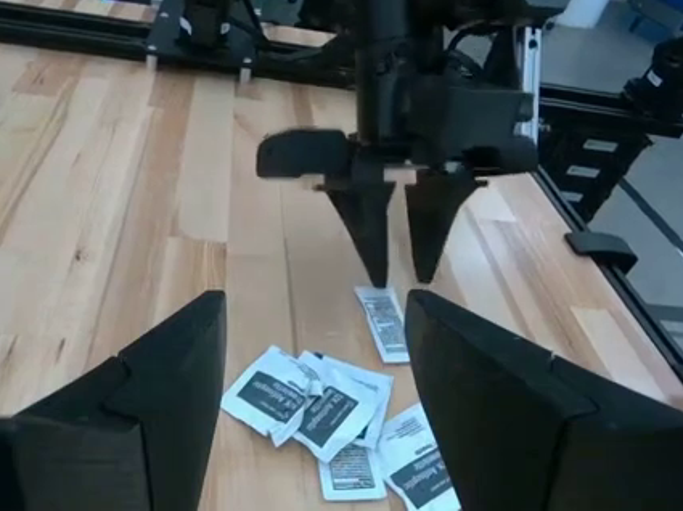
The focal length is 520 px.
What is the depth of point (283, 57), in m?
0.617
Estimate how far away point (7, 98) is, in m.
0.493
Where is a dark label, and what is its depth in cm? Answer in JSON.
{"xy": [270, 396], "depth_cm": 29.6}
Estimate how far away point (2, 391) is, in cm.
27.4
